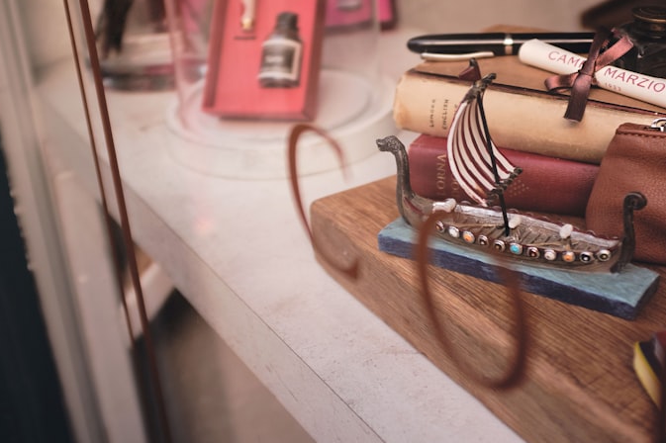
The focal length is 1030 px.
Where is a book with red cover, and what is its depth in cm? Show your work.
Location: (523, 191)
Edge pixels: (411, 165), (591, 189)
Size in pixels = √((591 - 411)² + (189 - 165)²) = 182 px
Real size ≈ 10.6 cm
Distance from the camera = focal length · real size / size in pixels = 1030 · 10.6 / 182 = 60.0 cm
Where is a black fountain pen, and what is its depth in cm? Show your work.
Location: (490, 44)
Edge pixels: (407, 47), (591, 40)
Size in pixels = √((591 - 407)² + (47 - 40)²) = 184 px
Real size ≈ 12.1 cm
Distance from the camera = focal length · real size / size in pixels = 1030 · 12.1 / 184 = 67.7 cm
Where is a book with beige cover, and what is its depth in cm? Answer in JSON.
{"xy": [547, 111], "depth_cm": 58.5}
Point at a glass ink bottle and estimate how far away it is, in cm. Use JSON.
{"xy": [661, 44], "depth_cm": 59.8}
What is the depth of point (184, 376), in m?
0.82
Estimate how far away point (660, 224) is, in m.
0.55
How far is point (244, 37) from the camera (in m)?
0.78
